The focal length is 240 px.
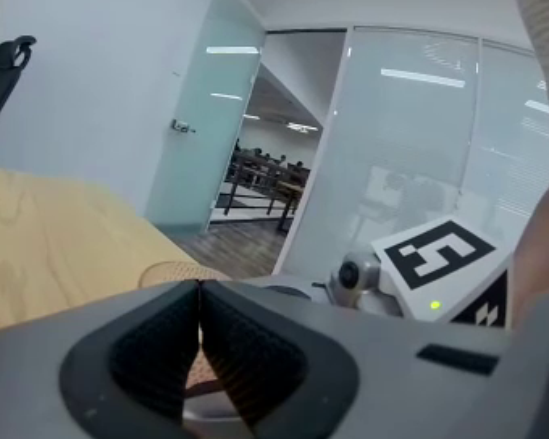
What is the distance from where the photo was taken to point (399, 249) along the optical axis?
0.17 metres

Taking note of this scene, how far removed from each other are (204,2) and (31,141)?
1.71 m

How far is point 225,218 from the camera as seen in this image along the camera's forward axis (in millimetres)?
3240

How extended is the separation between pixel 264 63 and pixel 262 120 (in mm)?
1596

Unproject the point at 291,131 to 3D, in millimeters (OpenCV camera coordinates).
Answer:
(339, -1473, 4085)

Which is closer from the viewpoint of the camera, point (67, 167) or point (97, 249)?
point (97, 249)

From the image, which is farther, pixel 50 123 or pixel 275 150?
pixel 275 150

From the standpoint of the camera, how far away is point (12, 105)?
68.0 cm

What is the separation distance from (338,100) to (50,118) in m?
2.14

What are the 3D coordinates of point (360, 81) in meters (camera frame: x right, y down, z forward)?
(0.775, -1.081, 1.866)

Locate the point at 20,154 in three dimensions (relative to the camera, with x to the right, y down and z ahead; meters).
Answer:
(-1.370, -0.298, 0.826)

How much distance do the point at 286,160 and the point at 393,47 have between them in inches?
101.21

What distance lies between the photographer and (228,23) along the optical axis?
5.683 feet

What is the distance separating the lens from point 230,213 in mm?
3473

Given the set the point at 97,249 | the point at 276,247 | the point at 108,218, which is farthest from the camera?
the point at 276,247

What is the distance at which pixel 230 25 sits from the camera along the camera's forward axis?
5.747ft

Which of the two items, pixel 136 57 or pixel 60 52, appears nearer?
pixel 60 52

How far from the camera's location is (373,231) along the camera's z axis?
1943 mm

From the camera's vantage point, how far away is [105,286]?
224 millimetres

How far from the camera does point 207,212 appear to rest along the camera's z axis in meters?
2.52

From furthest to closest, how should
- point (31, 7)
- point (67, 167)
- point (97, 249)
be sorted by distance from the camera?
point (67, 167), point (31, 7), point (97, 249)

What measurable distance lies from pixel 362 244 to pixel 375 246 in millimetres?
1911

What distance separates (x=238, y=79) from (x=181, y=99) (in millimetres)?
735
